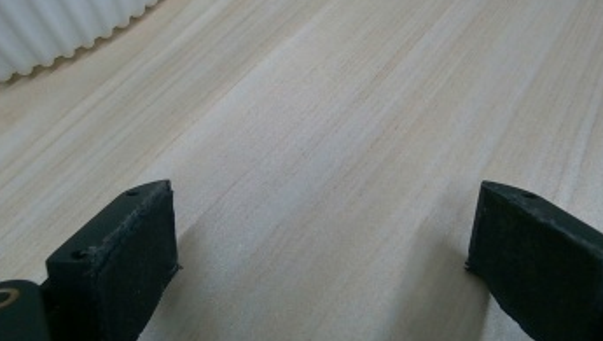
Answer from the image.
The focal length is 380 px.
point 589,252 or point 600,79 farther away: Point 600,79.
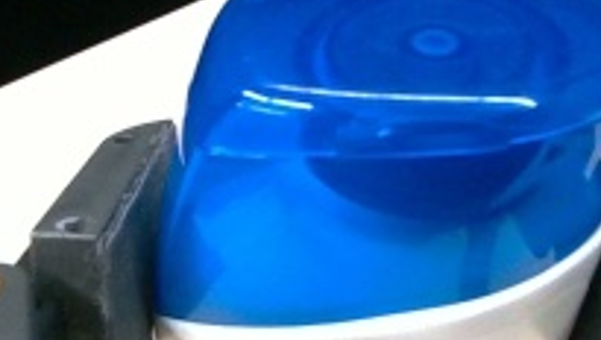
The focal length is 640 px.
point 1,230 or point 467,332 farther away: Point 1,230.
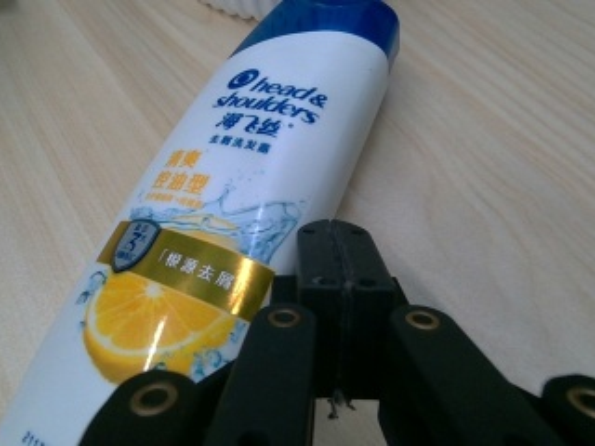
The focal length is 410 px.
point 456,292 or point 469,114 farther away: Point 469,114.
